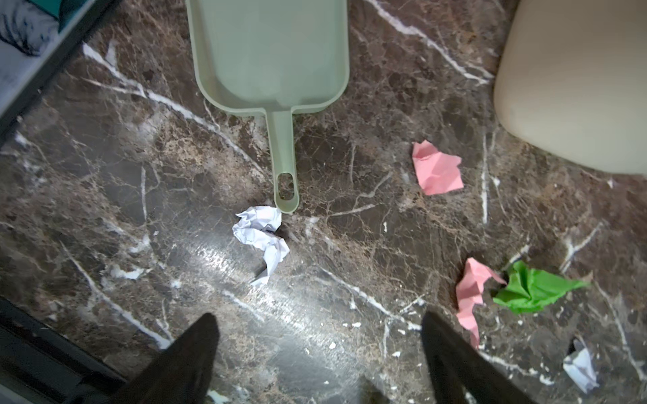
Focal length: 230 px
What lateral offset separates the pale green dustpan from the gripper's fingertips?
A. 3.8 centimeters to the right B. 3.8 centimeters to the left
B

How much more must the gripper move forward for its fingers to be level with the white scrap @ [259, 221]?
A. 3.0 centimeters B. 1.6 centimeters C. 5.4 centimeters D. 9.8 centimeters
D

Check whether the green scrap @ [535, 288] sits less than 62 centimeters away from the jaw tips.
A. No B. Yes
B

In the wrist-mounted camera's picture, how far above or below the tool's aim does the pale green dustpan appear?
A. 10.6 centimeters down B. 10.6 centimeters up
B

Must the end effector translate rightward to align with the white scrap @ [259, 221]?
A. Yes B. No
B

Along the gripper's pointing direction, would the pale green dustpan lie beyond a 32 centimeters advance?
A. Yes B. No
B

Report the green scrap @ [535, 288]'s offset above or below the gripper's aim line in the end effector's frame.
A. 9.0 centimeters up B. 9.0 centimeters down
B

